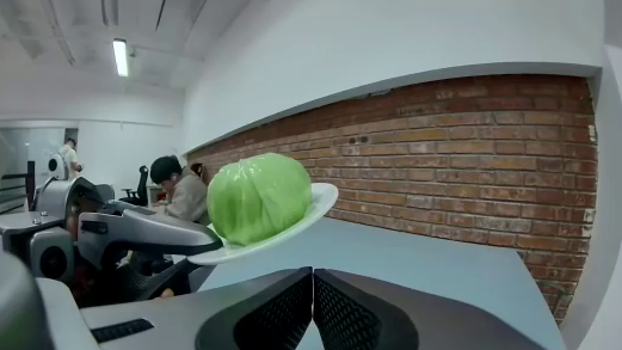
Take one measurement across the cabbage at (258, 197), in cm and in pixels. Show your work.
Real size ≈ 7.5 cm
Edge pixels: (209, 214), (310, 180)
Size in the image = √((310 − 209)² + (214 − 180)²) = 107 px
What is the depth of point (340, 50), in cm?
79.8
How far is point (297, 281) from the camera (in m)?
0.089
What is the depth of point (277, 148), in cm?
135.0
